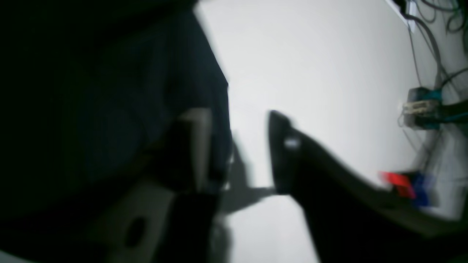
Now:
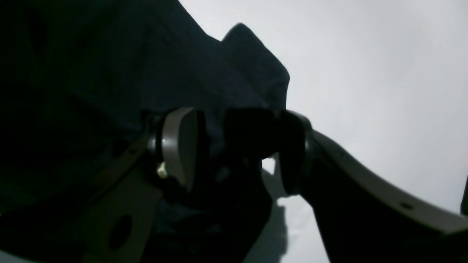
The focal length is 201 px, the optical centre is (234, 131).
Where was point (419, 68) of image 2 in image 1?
[315, 113]
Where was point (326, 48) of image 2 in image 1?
[246, 121]
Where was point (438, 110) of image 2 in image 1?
[337, 137]
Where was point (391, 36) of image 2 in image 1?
[289, 99]
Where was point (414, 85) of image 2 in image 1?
[315, 126]
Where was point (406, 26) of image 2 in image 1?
[296, 89]
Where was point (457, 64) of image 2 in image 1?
[337, 102]
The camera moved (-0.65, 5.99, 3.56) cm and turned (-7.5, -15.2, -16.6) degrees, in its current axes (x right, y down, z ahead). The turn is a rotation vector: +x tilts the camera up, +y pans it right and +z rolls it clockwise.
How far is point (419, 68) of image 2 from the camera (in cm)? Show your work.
Same point in image 1: (315, 113)
Lens distortion: small
Without the rotation = (315, 113) rotated by (7.5, 15.2, 16.6) degrees = (394, 118)
Shift in y = 118 - 68 = 50 px
Pixels from centre = 118 - 131 = -13 px
Depth = (focal length · move down - pixels from centre · move ahead) / shift = (201 · 5.99 - (-13) · 3.56) / 50 = (1203.99 - (-46.28)) / 50 = 1250.27 / 50 = 25.0 cm
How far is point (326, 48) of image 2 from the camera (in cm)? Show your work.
Same point in image 1: (246, 121)
Lens distortion: small
Without the rotation = (246, 121) rotated by (7.5, 15.2, 16.6) degrees = (308, 105)
Shift in y = 105 - 48 = 57 px
Pixels from centre = 105 - 131 = -26 px
Depth = (focal length · move down - pixels from centre · move ahead) / shift = (201 · 5.99 - (-26) · 3.56) / 57 = (1203.99 - (-92.56)) / 57 = 1296.55 / 57 = 22.7 cm
